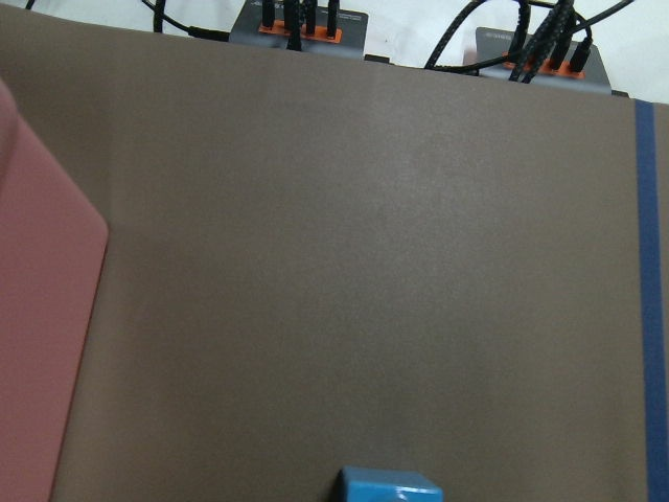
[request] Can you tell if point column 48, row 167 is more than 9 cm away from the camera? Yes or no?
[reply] Yes
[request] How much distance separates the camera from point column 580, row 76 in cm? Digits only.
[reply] 33.9
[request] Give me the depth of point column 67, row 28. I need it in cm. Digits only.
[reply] 24.4
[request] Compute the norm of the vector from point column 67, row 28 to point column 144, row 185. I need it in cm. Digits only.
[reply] 9.8
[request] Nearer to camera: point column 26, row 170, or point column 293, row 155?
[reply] point column 26, row 170
